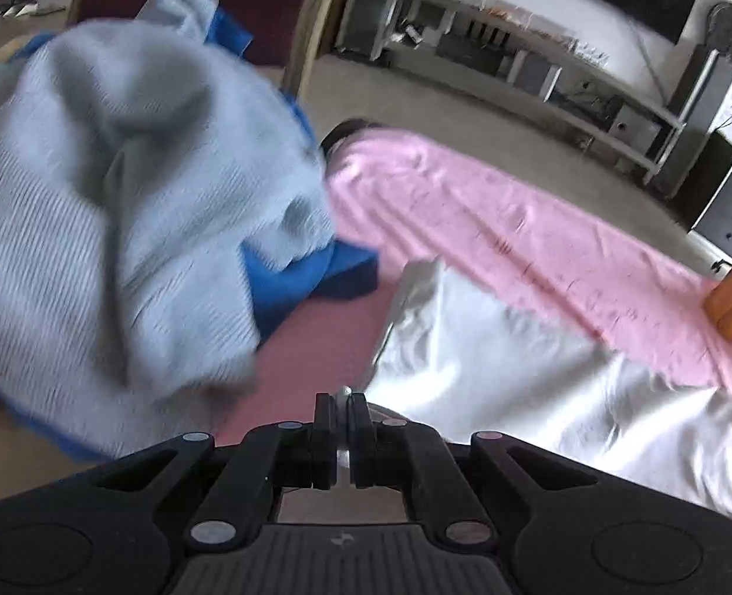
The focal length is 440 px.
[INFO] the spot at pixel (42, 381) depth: 146 mm
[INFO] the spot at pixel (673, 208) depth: 2032 mm
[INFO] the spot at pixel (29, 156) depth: 147 mm
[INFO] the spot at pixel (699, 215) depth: 1827 mm
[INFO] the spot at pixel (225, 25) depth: 371 mm
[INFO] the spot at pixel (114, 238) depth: 163 mm
